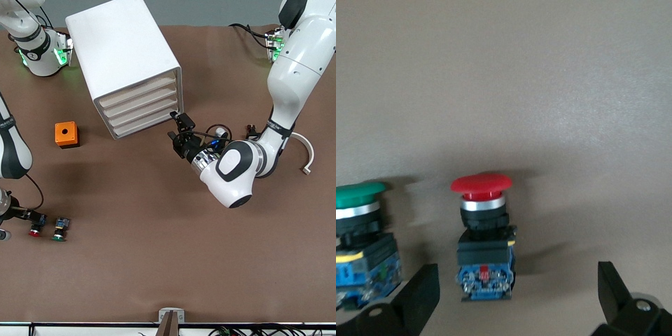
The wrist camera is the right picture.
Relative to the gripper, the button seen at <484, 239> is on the left.
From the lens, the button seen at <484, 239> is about 178 millimeters away.
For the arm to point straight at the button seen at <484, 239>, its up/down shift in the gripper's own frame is 12 millimeters up.
